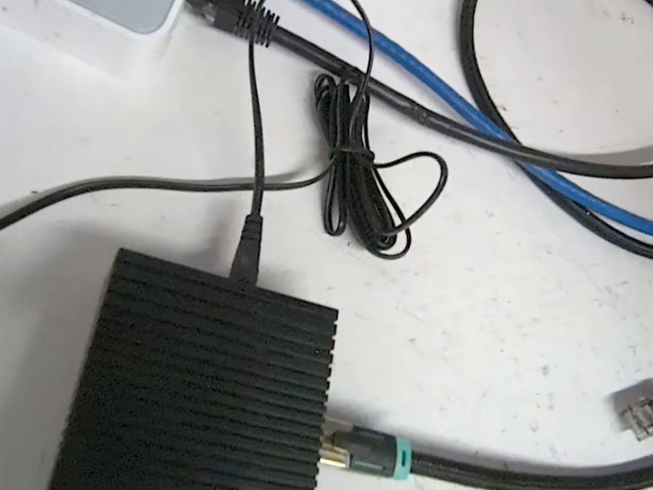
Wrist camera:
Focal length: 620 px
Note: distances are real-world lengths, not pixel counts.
- pixel (38, 42)–pixel (401, 350) distance: 15.8cm
- pixel (615, 30)–pixel (180, 347) distance: 30.4cm
- pixel (284, 227)–pixel (535, 343) distance: 11.0cm
- pixel (284, 227) depth estimate: 21.9cm
- pixel (535, 343)/pixel (615, 30) closer to camera: pixel (535, 343)
- measured depth of pixel (401, 350): 22.2cm
